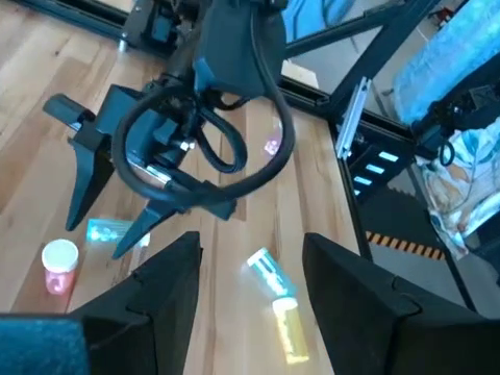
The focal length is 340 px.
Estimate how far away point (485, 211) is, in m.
2.29
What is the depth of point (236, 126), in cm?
56.8
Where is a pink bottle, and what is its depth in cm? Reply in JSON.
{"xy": [59, 251], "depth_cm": 27.1}
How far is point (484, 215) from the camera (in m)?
2.29
